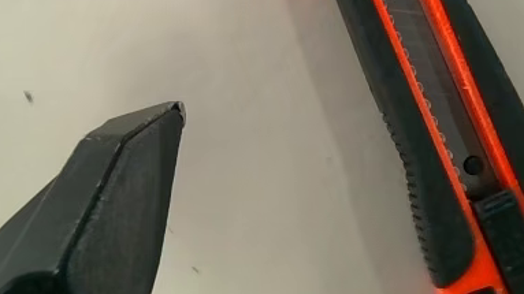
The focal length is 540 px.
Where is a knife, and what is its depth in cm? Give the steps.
Location: (437, 105)
Edges: (382, 116), (506, 73)
Span in the image = sqrt((506 - 382)^2 + (116 - 73)^2) = 131 px
Real span ≈ 3.0 cm
Depth = focal length * real span / span in the image = 540 * 3.0 / 131 = 12.4 cm
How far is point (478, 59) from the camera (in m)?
0.12
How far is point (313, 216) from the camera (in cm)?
12.6
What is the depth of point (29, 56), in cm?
12.3
